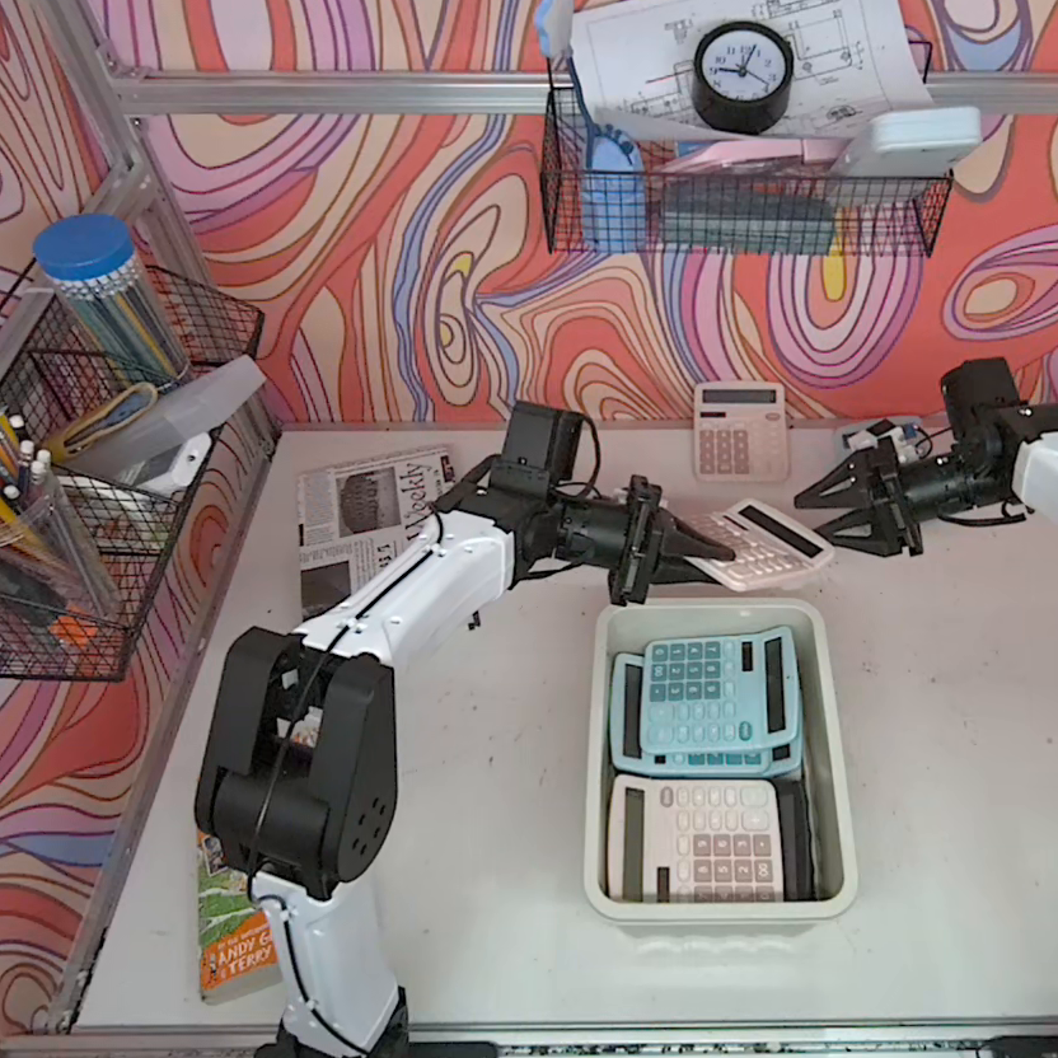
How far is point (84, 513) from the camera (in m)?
0.728
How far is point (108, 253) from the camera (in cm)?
70.4
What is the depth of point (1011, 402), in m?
0.818
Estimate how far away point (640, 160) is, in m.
0.809
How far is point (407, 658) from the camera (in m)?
0.554
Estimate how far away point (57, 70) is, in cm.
85.2
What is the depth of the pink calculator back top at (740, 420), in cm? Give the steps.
Endpoints: (692, 420), (787, 420)
Physical size ≈ 12.4 cm
Size in the image = 787 − 692 = 95 px
Focal length ≈ 930 px
Depth = focal length × physical size ÷ size in the image = 930 × 12.4 ÷ 95 = 121.4 cm
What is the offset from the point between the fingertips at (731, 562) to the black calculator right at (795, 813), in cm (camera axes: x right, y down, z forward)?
5.5, 21.9, 0.0
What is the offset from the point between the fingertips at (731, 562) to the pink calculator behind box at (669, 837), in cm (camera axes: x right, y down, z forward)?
-5.4, 23.4, -1.5
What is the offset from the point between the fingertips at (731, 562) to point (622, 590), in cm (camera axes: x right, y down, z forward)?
-9.3, 2.1, -3.9
